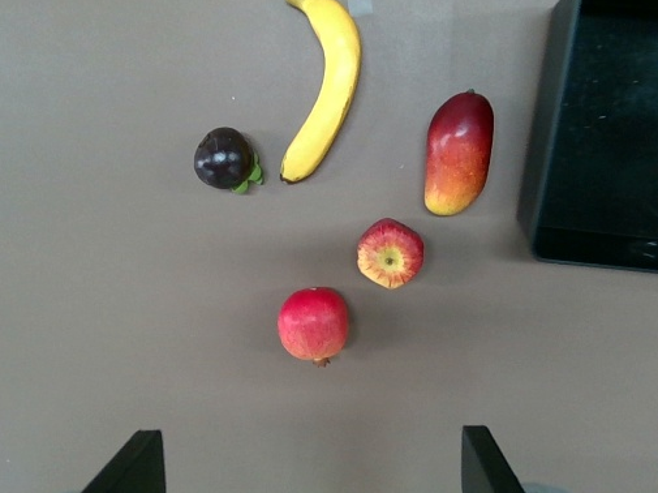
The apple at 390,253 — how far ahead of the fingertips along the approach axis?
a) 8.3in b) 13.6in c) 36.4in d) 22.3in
b)
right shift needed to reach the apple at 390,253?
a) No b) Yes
b)
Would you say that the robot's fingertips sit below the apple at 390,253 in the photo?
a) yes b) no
a)
